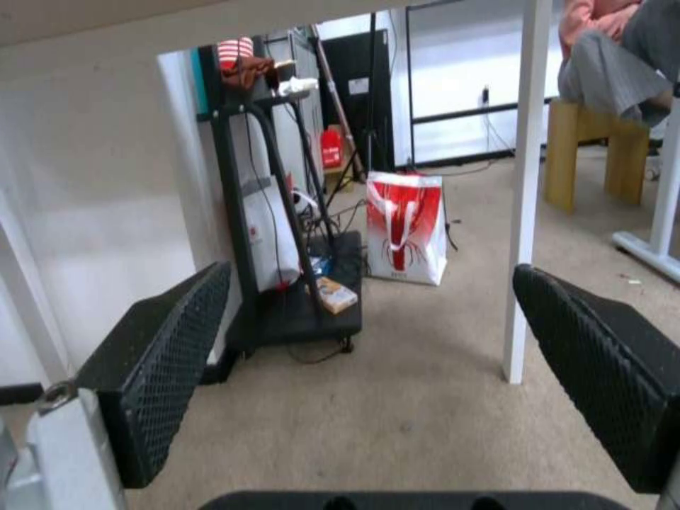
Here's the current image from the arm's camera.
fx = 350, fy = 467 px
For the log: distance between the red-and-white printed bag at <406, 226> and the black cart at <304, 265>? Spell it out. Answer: Four hundred twenty-two millimetres
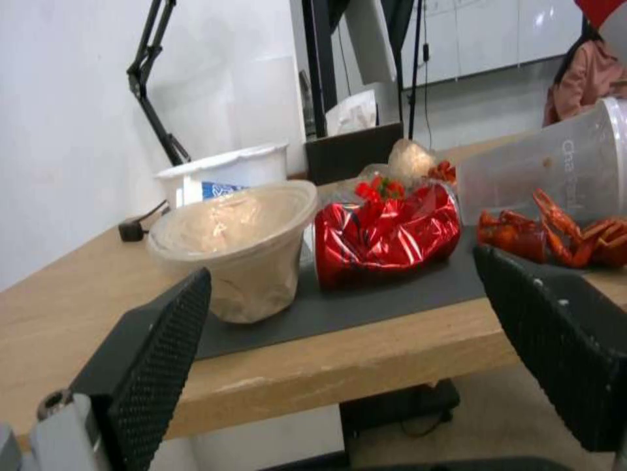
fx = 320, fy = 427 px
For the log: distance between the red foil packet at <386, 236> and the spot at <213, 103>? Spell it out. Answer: Six hundred thirty-four millimetres
